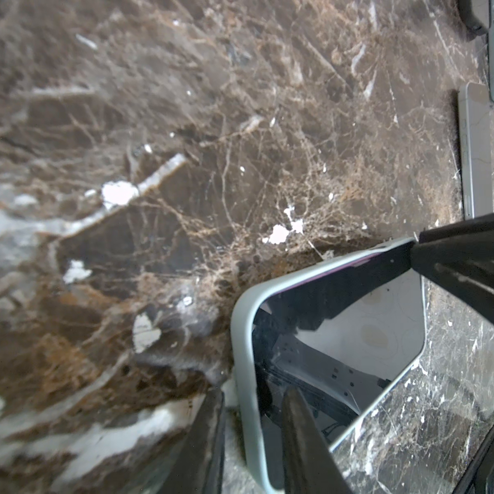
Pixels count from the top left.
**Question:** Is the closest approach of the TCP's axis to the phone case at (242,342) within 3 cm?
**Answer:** yes

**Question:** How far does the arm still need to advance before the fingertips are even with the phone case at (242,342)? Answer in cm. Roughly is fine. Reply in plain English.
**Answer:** About 1 cm along the axis.

